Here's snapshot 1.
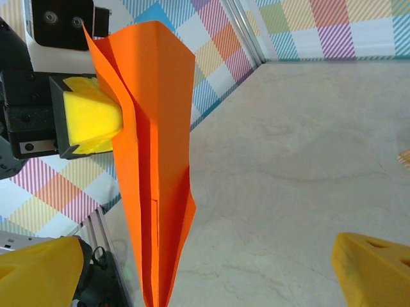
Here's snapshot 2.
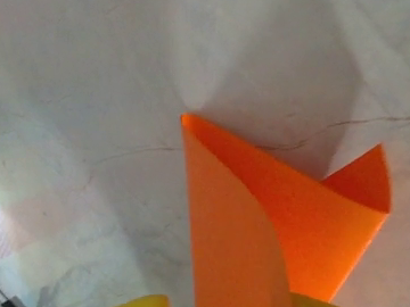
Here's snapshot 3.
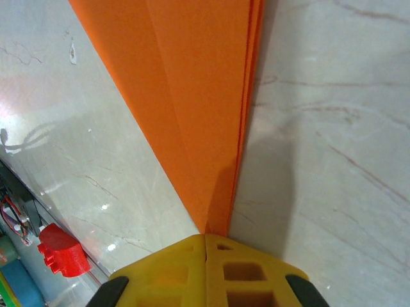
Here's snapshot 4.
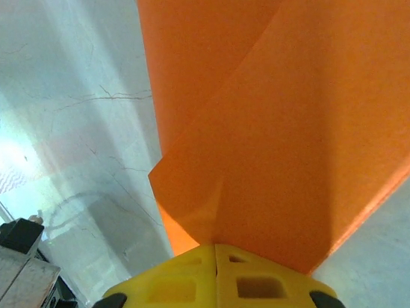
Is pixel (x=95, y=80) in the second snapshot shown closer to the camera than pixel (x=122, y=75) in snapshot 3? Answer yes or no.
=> no
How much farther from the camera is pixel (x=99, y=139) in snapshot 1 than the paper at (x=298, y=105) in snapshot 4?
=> 10.5 cm
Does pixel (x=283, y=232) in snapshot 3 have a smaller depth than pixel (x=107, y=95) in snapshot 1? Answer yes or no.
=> yes
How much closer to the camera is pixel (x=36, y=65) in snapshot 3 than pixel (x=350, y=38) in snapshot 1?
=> 45.8 cm
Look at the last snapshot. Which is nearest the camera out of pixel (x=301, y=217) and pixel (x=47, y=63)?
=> pixel (x=301, y=217)
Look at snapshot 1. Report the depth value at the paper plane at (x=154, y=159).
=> roughly 14.2 cm
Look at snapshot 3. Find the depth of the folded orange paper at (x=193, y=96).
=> roughly 6.8 cm
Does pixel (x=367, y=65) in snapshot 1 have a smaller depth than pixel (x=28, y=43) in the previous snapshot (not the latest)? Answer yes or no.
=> no
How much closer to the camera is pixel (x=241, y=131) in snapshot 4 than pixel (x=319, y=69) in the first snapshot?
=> 58.2 cm
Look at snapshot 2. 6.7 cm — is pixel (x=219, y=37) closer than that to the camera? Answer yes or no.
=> no
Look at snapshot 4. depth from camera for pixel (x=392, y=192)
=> roughly 4.9 cm
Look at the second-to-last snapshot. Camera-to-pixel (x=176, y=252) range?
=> roughly 7.7 cm
